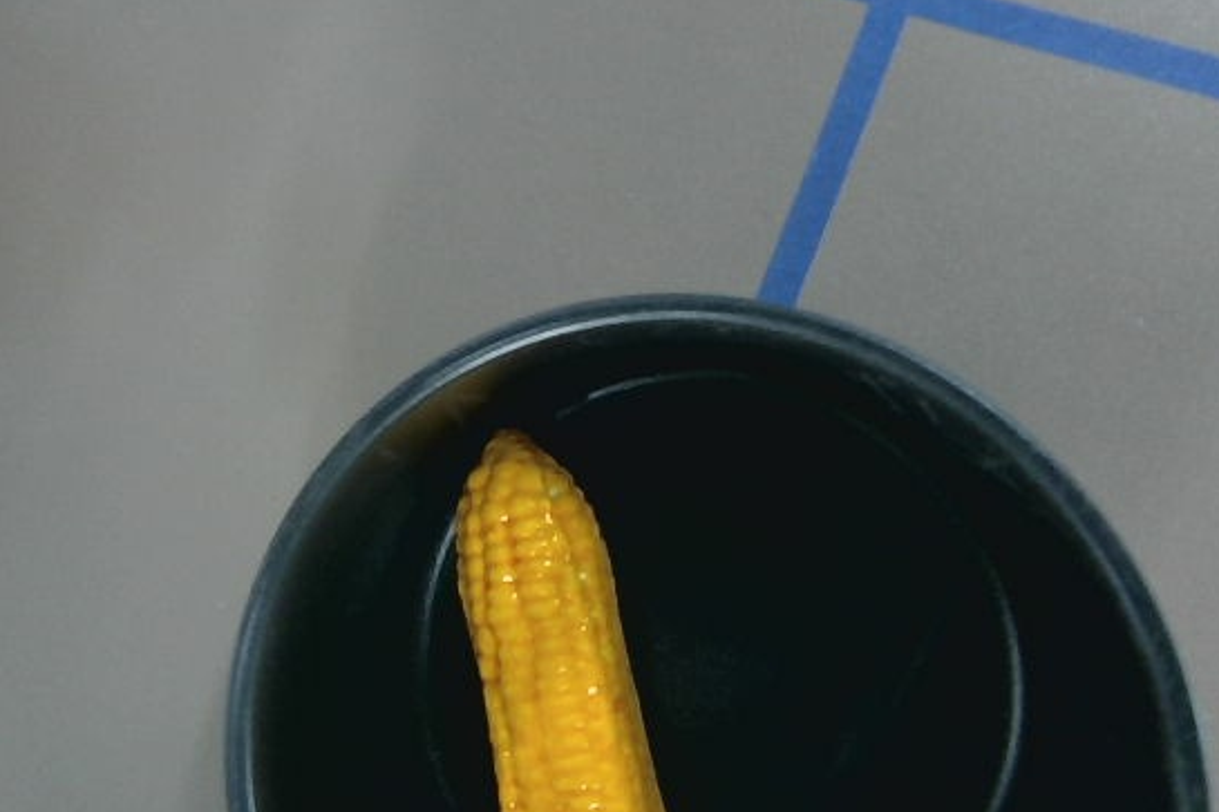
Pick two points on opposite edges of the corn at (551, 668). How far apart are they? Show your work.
Physical size ≈ 3.4 cm
Opposite edges: (481, 686), (625, 650)
Size in pixels = √((625 - 481)² + (686 - 650)²) = 148 px
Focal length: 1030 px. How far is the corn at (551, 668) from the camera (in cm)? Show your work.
Distance from the camera = focal length · physical size / size in pixels = 1030 · 3.4 / 148 = 23.7 cm
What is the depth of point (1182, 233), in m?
0.248
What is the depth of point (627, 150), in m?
0.280
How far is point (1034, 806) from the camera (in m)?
0.232
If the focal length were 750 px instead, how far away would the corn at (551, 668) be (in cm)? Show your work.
Distance from the camera = focal length · physical size / size in pixels = 750 · 3.4 / 148 = 17.2 cm
